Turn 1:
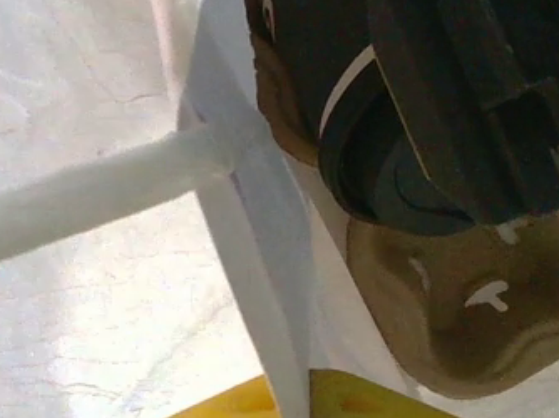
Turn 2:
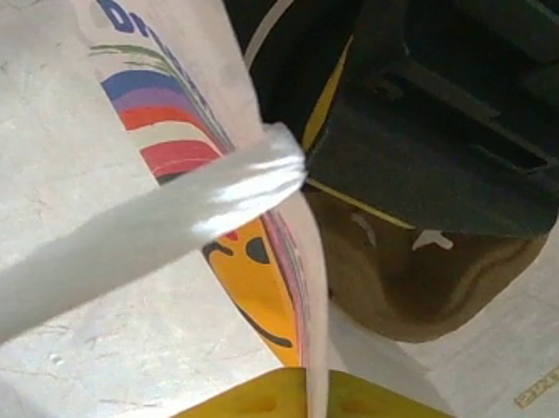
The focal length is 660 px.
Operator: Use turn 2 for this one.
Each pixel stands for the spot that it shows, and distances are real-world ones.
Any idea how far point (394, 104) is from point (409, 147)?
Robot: 1.0 cm
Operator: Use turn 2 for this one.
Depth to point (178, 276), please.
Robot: 31.4 cm
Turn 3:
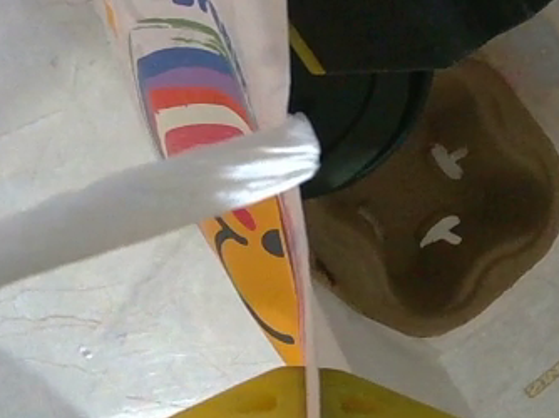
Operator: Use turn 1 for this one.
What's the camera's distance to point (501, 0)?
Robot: 9.0 cm
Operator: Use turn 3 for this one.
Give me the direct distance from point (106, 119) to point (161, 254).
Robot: 6.8 cm
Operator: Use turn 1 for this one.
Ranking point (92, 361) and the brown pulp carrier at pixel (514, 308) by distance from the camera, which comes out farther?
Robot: point (92, 361)
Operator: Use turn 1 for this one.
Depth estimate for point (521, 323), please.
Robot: 28.3 cm
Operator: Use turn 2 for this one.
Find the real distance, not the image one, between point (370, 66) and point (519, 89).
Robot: 2.9 cm
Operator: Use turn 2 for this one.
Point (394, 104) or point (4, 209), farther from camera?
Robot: point (4, 209)
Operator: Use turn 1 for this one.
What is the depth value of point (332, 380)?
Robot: 8.7 cm
